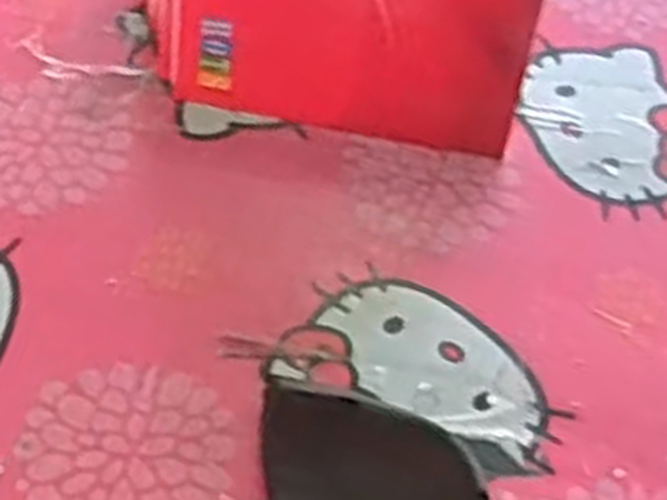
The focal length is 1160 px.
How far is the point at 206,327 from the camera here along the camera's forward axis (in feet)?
1.312

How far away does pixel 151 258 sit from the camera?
0.414m

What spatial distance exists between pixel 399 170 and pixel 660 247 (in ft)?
0.331

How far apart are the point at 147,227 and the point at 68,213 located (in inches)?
1.16

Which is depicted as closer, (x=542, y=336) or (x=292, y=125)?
(x=542, y=336)

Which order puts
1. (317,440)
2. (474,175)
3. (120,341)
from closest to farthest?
(317,440)
(120,341)
(474,175)

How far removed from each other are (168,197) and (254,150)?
38mm

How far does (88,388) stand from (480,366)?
0.131 metres

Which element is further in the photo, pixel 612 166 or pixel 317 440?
pixel 612 166

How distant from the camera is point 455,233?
429mm

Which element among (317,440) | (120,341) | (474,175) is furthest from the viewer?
(474,175)

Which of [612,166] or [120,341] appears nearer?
[120,341]

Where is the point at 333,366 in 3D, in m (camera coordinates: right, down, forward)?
(0.000, 0.039, 0.396)

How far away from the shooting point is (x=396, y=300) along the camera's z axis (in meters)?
0.412

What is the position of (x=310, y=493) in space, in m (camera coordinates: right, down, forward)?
(-0.007, 0.073, 0.355)

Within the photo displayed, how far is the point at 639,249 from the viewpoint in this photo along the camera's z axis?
43.2 centimetres

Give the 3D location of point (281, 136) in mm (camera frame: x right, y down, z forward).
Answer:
(-20, -44, 447)

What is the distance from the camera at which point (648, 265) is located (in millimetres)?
429

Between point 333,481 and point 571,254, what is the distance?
0.132m

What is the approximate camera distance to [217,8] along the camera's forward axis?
0.423 meters

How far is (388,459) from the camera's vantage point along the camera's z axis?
1.165 feet

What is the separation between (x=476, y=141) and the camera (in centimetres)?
44.2

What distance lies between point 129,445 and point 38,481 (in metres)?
0.030
